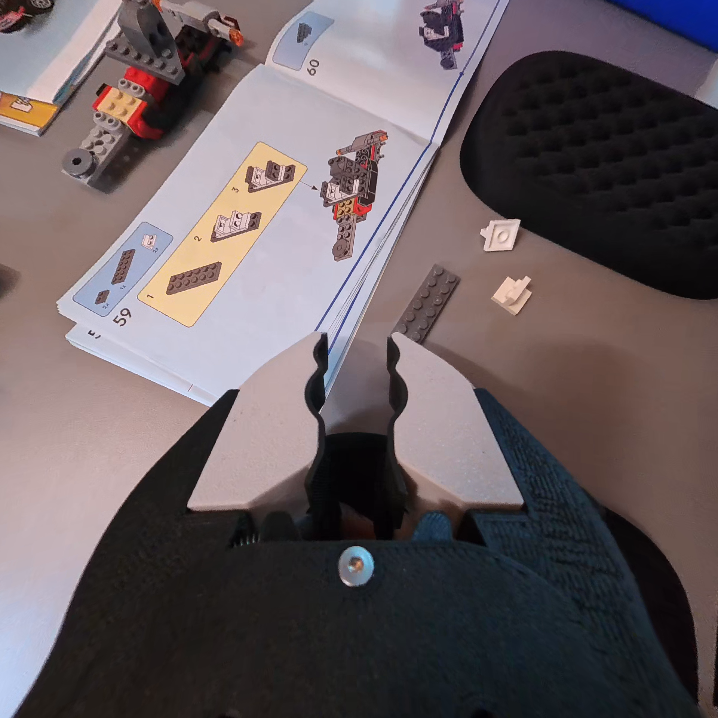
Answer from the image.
I want to know how far the point at x=710, y=286 is from the camera. Reply in plain English.
Around 6.5 inches.
Estimate the distance from the camera to the open booklet at x=272, y=241. Reply in plain English.
Roughly 6.7 inches.
Looking at this photo, what's the depth of the dark grey plate at x=427, y=301? Reply in plain English.
I'd estimate 6.5 inches.
The part-built model at x=132, y=97 — depth? Reply in plain English.
6.6 inches from the camera.
Estimate how far the part-built model at x=132, y=97 lies from the open booklet at x=272, y=241 in the physical scene. Reply in plain English.
4.4 inches
Depth estimate for the point at x=361, y=129, please. Reply in plain English.
It's about 7.5 inches away.
